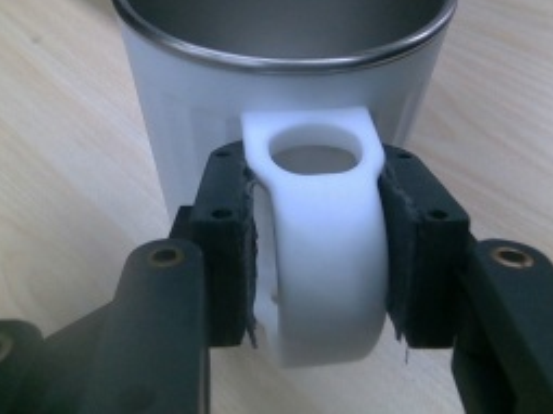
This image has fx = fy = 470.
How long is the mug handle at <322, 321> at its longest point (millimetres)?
My estimate is 52 mm.
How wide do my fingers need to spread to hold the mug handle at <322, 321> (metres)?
The mug handle at <322, 321>: about 0.020 m.
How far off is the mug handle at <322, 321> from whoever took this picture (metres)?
It's about 0.085 m away.
